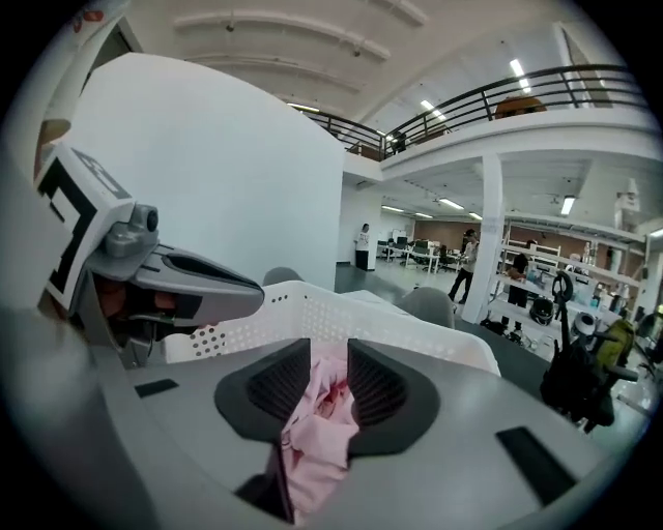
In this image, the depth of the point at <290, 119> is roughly 1188 millimetres.
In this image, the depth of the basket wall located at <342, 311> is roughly 272 millimetres.
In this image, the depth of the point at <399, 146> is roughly 3067 millimetres.
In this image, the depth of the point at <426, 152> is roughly 2161 millimetres.
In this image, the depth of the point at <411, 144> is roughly 2750 millimetres.
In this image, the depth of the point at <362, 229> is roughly 4787 millimetres.
